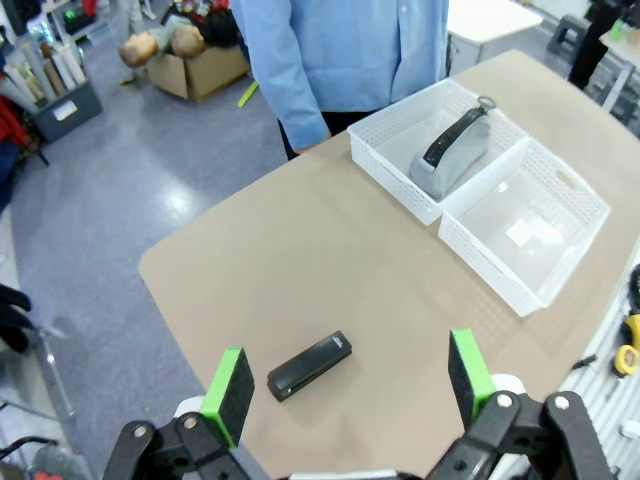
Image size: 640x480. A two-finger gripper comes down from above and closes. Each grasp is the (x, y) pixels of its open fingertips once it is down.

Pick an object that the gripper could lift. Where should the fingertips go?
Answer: [[297, 351], [320, 383]]

